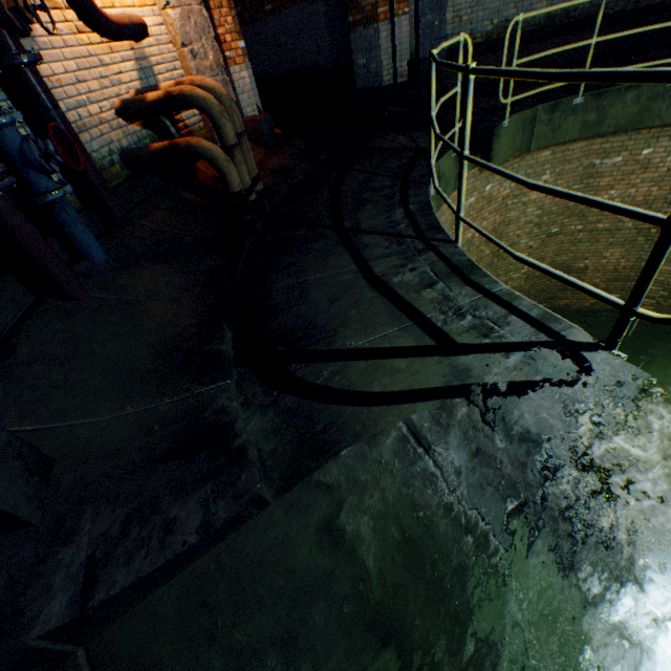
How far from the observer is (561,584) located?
1372 mm

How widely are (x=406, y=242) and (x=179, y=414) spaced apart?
2.33m

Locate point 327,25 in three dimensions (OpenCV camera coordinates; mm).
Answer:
(-201, -7914, 8570)

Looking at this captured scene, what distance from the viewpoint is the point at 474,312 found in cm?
224

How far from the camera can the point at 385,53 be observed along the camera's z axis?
289 inches

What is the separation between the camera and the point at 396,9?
269 inches

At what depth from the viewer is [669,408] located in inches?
364

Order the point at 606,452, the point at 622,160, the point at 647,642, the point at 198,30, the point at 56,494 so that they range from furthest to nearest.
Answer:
the point at 622,160, the point at 198,30, the point at 606,452, the point at 56,494, the point at 647,642

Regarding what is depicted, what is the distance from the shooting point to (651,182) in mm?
6672

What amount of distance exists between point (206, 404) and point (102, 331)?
1.16 meters

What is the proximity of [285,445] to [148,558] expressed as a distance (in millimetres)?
718

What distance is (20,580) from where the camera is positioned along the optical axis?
126 centimetres

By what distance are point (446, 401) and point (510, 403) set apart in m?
0.32

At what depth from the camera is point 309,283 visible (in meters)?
2.87

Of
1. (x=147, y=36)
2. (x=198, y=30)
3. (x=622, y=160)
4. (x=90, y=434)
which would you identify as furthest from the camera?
(x=622, y=160)

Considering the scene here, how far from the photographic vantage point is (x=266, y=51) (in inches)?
419

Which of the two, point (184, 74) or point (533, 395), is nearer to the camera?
point (533, 395)

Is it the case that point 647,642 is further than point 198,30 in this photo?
No

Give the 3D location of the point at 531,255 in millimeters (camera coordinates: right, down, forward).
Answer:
(4631, -1899, 7945)

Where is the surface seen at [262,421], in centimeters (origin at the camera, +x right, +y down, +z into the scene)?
(-41, 49, 190)

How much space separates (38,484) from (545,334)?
2704 millimetres

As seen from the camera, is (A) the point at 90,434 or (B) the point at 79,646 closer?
(B) the point at 79,646

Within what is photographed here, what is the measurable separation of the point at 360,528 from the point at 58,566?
1194mm
